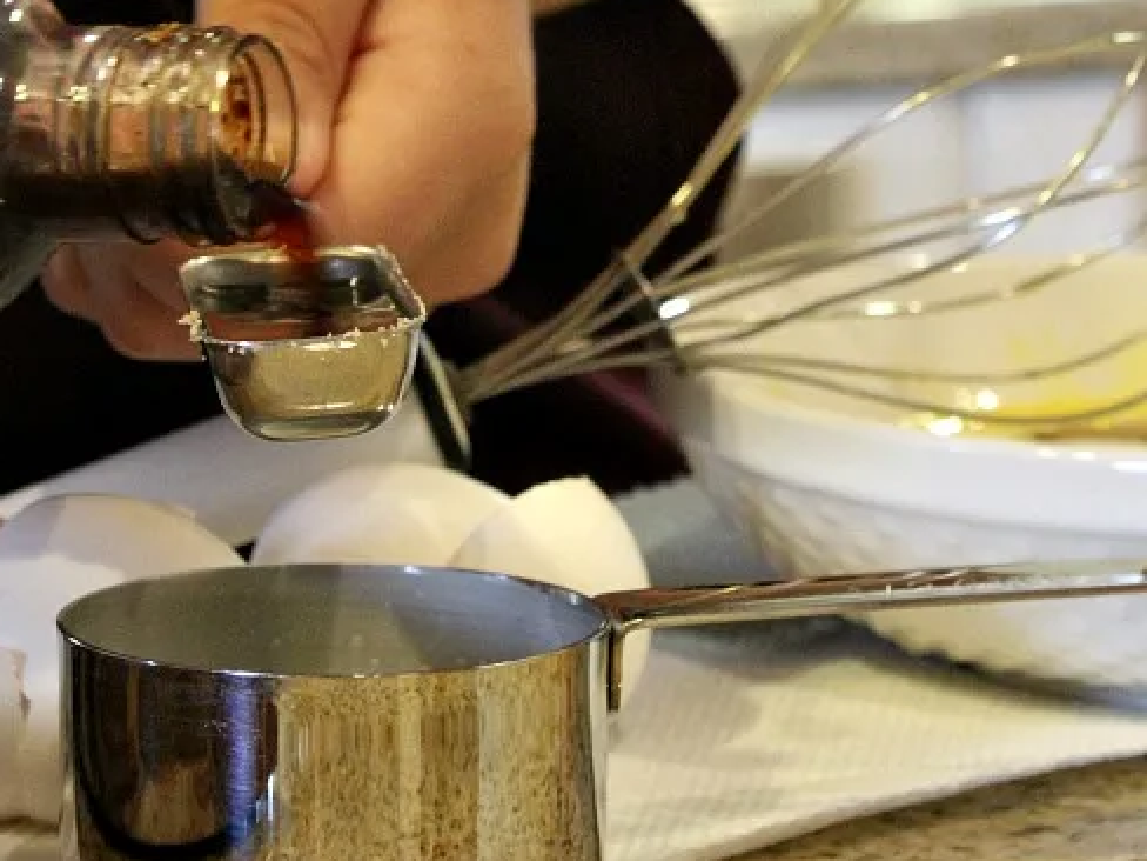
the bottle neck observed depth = 24 inches
